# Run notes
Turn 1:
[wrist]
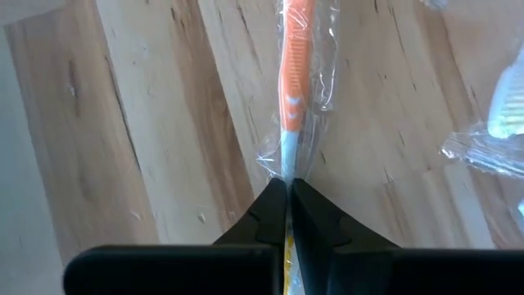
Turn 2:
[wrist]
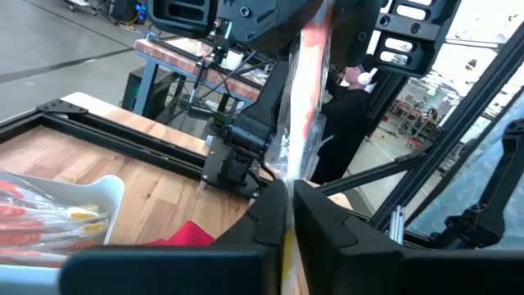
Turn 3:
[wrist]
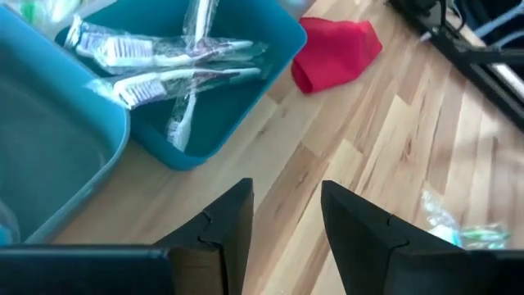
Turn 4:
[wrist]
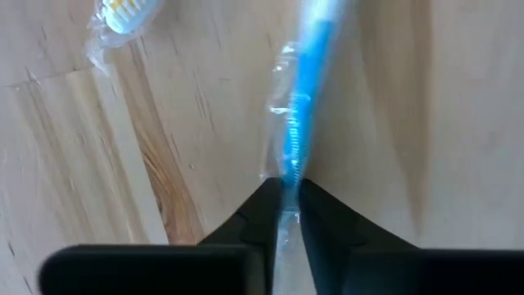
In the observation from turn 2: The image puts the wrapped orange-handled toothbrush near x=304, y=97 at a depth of 11cm.
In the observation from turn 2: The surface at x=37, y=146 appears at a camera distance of 43cm.
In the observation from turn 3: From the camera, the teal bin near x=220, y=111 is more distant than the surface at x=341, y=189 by 17cm.
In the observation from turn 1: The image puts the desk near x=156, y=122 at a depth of 10cm.
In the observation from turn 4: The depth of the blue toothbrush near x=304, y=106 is 9cm.
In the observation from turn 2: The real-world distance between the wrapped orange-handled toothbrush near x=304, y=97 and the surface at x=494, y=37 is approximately 569cm.
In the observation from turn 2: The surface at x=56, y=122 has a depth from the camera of 48cm.
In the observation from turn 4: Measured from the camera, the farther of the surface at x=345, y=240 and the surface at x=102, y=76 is the surface at x=102, y=76.
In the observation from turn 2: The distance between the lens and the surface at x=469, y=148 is 218cm.
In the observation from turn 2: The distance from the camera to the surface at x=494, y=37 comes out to 414cm.
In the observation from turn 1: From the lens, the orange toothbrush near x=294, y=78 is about 10cm away.
